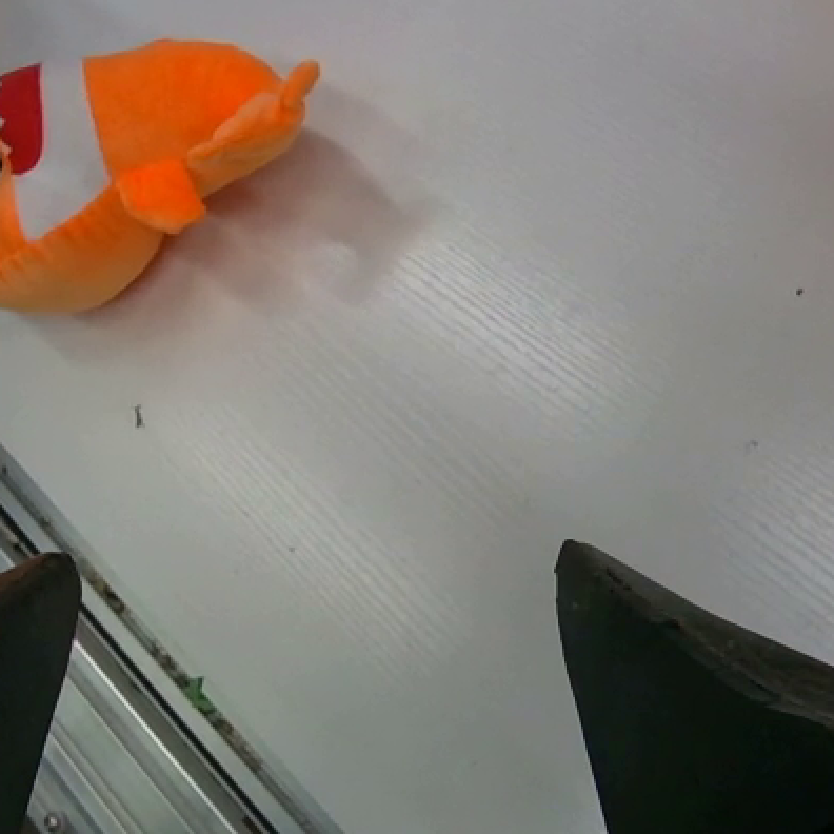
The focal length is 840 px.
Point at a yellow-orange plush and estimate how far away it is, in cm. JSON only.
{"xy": [116, 144], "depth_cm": 36.6}
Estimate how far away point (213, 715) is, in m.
0.40
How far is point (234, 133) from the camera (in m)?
0.34
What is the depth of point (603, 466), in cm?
34.1
